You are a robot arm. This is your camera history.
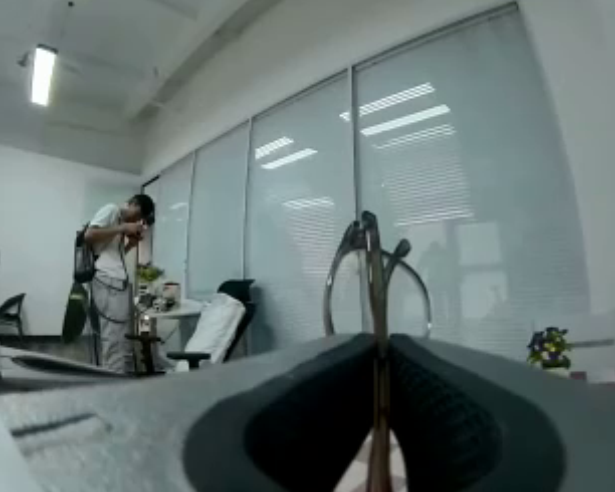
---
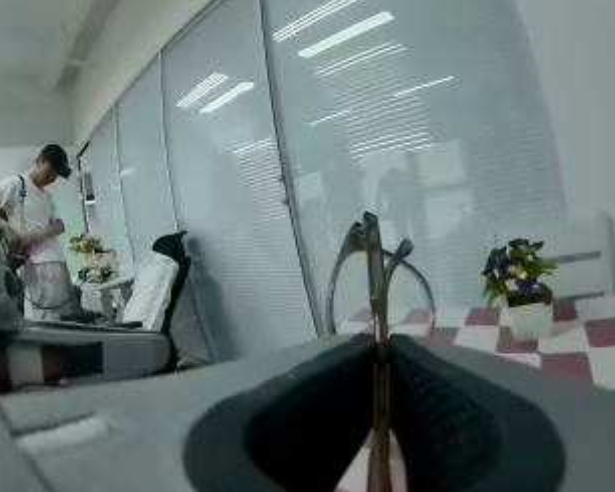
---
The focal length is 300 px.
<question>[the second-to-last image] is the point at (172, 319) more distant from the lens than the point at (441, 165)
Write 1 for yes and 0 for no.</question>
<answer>1</answer>
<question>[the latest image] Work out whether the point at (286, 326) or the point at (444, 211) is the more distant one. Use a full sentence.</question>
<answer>For the point at (286, 326) versus the point at (444, 211), the deeper object is the point at (286, 326).</answer>
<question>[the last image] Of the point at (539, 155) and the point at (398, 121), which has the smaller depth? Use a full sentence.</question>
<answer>Measured from the camera, the closer of the point at (539, 155) and the point at (398, 121) is the point at (539, 155).</answer>
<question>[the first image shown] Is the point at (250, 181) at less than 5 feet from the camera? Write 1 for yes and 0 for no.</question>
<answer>0</answer>
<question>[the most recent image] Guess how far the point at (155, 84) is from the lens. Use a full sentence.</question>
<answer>Seen from the camera, the point at (155, 84) lies at a depth of 6.7 feet.</answer>
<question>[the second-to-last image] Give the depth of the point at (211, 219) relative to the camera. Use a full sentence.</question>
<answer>The distance from the camera to the point at (211, 219) is 9.3 feet.</answer>
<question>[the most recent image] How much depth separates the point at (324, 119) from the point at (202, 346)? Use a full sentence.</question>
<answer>The point at (202, 346) sits deeper in the scene than the point at (324, 119), by 3.6 feet.</answer>
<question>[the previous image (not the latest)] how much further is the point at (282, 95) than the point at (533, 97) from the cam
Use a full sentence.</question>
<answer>From the camera, the point at (282, 95) is more distant than the point at (533, 97) by 4.0 feet.</answer>
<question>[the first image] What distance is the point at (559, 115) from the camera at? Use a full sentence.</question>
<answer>The camera depth at the point at (559, 115) is 2.9 feet.</answer>
